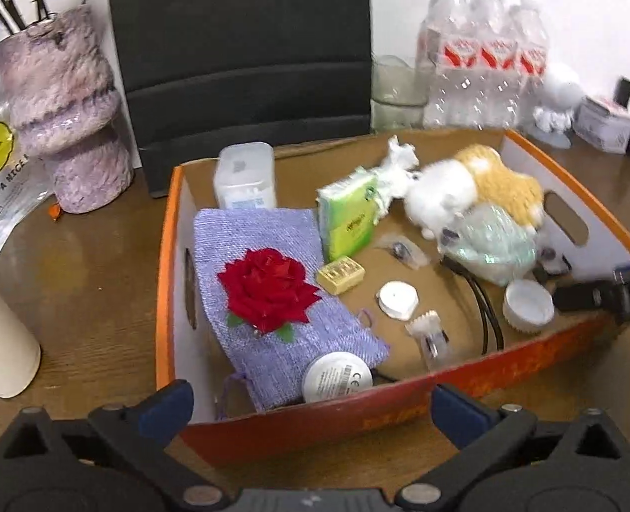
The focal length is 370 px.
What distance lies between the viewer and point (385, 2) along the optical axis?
38.9 cm

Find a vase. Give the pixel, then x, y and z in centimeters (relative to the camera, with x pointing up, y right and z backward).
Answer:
(64, 108), at (15.6, -24.9, -29.3)

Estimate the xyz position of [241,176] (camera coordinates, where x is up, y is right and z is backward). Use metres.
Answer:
(0.057, -0.051, -0.257)

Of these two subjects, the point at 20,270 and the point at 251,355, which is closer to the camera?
the point at 251,355

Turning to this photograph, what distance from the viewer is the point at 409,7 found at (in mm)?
396

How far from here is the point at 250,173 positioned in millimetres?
258

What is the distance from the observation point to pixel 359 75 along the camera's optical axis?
0.34 m

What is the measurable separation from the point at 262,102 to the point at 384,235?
0.595 feet

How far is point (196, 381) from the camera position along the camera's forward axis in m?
0.19

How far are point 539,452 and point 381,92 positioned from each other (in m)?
0.46

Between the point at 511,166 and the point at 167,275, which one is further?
the point at 511,166

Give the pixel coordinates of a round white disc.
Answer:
(338, 376)

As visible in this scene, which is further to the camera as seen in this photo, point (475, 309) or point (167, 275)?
point (475, 309)

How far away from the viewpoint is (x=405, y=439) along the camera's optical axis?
191mm

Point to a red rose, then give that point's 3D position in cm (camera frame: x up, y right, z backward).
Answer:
(267,288), at (-1.9, -2.8, -21.8)

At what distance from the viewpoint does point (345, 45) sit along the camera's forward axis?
1.056 ft

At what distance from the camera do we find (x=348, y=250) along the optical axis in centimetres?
29.5

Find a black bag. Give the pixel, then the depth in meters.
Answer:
(240, 53), 0.318 meters

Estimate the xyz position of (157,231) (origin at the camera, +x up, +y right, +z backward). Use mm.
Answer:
(27, -155, -347)

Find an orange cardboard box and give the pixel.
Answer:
(164, 279)

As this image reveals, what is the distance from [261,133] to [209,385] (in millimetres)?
267

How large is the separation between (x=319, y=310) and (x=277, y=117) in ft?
0.74
